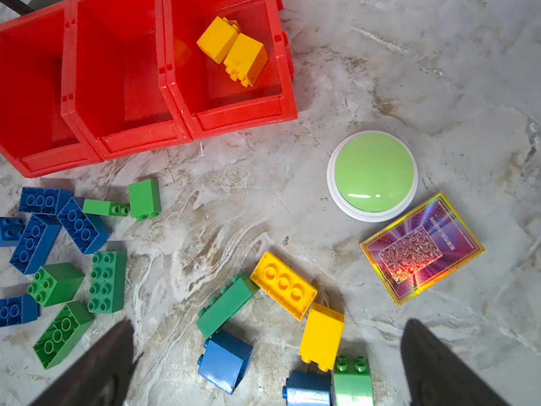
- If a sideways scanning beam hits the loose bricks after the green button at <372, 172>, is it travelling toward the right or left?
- Left.
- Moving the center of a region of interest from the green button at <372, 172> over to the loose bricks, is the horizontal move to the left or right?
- Left.
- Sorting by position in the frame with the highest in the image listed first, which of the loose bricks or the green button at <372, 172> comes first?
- The green button.
